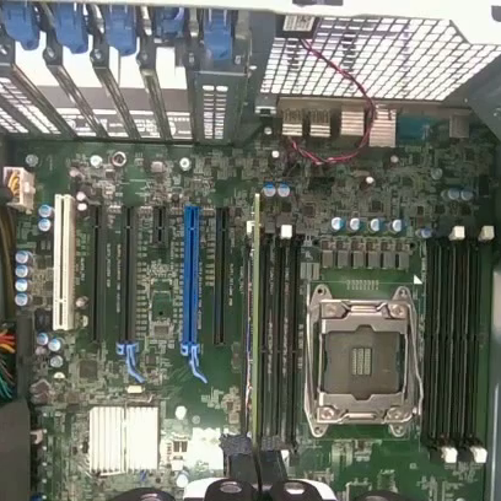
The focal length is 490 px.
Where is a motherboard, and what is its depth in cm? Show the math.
Position in the image: (224, 295)
Opposite edges: (34, 319), (487, 321)
Apparent span = sqrt((487 - 34)**2 + (321 - 319)**2) = 453 px
Real span ~ 30.5 cm
Distance = focal length * real span / apparent span = 490 * 30.5 / 453 = 33.0 cm
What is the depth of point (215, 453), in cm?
32.6
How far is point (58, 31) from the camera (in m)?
0.20
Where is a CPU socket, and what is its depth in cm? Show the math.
Position in the image: (362, 368)
Opposite edges: (361, 300), (361, 424)
Apparent span = 424 - 300 = 124 px
Real span ~ 8.4 cm
Distance = focal length * real span / apparent span = 490 * 8.4 / 124 = 33.2 cm
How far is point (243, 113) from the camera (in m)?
0.31
